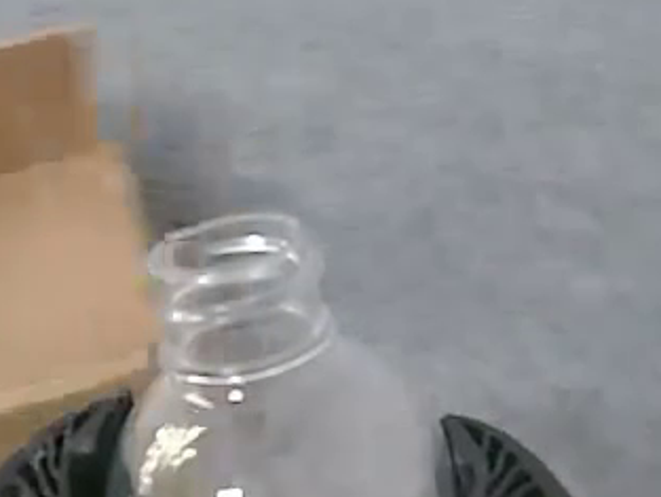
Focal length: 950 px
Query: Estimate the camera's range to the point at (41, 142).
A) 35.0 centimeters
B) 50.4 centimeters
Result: A) 35.0 centimeters
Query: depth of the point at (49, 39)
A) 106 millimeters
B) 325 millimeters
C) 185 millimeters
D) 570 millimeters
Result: B) 325 millimeters
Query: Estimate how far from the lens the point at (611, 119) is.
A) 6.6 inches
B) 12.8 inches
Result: B) 12.8 inches
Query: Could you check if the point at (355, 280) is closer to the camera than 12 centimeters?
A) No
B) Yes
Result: A) No
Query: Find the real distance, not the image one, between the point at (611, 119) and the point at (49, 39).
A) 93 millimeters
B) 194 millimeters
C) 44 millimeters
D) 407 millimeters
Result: B) 194 millimeters
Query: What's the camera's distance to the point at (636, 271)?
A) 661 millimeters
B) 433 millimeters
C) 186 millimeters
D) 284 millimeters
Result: D) 284 millimeters
